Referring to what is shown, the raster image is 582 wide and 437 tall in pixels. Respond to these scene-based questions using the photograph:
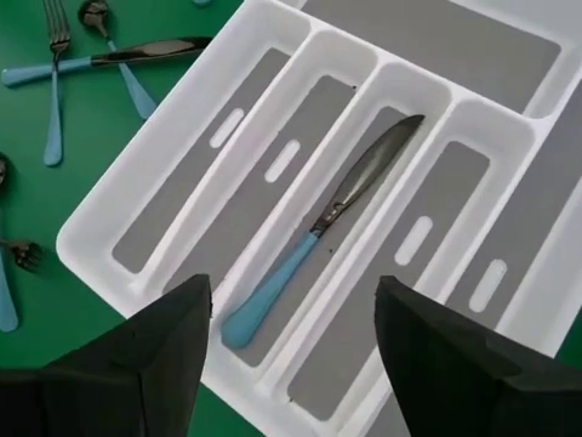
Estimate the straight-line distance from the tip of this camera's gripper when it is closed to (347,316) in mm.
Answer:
187

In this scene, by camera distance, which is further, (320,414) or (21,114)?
(21,114)

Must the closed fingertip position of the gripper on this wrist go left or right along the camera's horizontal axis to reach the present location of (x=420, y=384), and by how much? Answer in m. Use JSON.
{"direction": "right", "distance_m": 0.026}

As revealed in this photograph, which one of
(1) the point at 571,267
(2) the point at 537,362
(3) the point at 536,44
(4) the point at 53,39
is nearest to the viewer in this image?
(2) the point at 537,362

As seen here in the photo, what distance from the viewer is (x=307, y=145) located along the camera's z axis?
0.326 meters

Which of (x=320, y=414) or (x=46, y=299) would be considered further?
(x=46, y=299)

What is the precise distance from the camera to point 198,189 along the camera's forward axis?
0.289 meters

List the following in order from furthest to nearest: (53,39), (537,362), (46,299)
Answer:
(53,39)
(46,299)
(537,362)

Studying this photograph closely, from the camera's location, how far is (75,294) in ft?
0.978

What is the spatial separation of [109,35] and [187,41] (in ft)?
0.291

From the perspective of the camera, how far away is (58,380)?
3.5 centimetres

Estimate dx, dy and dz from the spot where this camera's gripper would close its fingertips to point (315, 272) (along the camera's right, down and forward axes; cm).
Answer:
(1.8, 2.1, 18.6)

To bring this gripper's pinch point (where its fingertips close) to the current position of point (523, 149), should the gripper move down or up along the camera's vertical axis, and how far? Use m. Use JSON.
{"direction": "up", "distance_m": 0.066}

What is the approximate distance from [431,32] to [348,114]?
127mm

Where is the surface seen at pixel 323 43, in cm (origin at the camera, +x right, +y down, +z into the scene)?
(2.5, -14.1, 32.0)

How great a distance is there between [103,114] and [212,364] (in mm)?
245

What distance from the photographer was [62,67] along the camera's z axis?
35.9 cm

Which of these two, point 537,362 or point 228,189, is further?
point 228,189

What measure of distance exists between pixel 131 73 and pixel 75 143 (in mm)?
84

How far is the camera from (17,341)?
0.288 m

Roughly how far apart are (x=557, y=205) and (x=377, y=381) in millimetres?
185

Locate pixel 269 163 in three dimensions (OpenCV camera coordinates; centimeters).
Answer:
(-1.8, -4.5, 32.3)

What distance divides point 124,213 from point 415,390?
27.5cm

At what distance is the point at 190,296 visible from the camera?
8.6cm

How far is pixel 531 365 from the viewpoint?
65 millimetres

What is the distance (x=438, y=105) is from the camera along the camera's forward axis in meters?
0.306

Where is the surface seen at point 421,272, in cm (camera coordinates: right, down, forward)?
(9.3, 3.9, 29.2)
